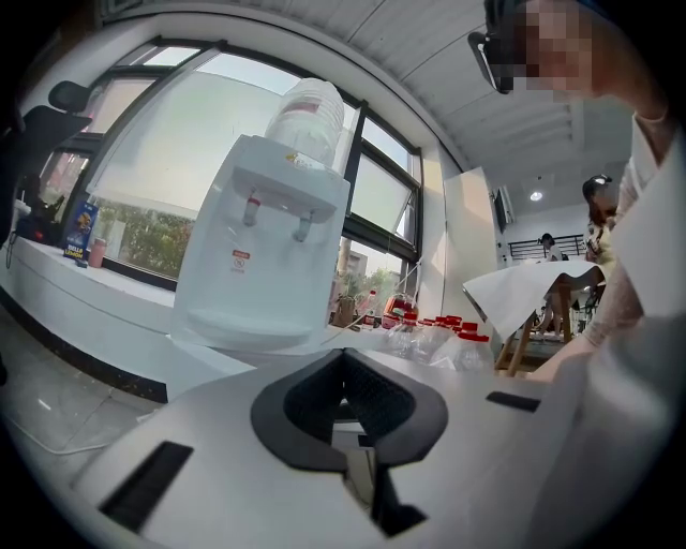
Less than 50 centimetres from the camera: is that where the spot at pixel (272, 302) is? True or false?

true

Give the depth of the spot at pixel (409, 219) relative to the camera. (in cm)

159.8 centimetres

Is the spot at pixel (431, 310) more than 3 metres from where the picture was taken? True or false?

false

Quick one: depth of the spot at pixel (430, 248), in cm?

139.6 centimetres

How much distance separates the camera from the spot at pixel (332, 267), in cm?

36.4 centimetres

